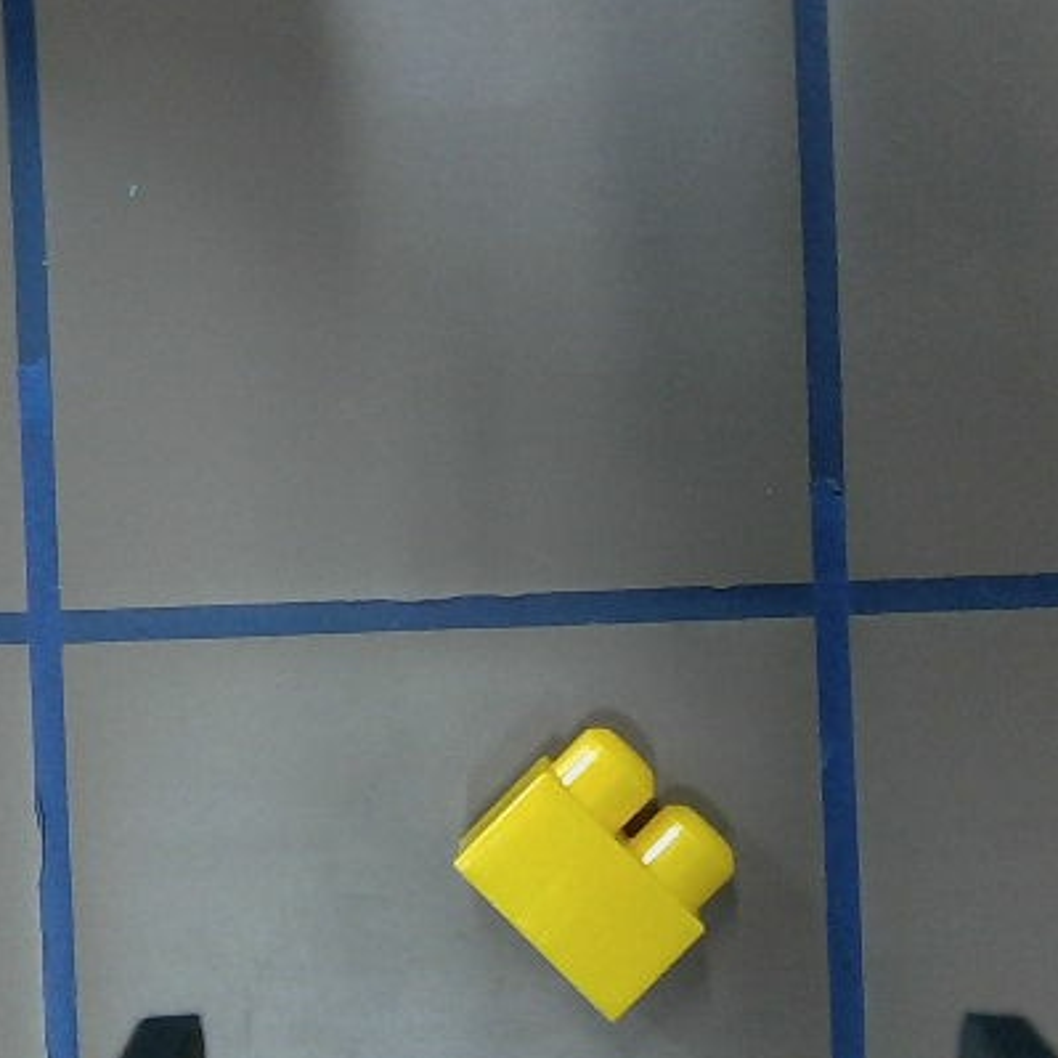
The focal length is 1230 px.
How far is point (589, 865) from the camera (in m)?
0.341
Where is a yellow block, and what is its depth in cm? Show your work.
Position in the image: (603, 900)
Edges: (519, 783), (686, 950)
Span in pixels = √((686 - 519)² + (950 - 783)²) = 236 px
Real span ≈ 6.5 cm
Depth = focal length × real span / span in pixels = 1230 × 6.5 / 236 = 33.9 cm
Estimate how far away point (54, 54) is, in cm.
37.6
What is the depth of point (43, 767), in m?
0.379
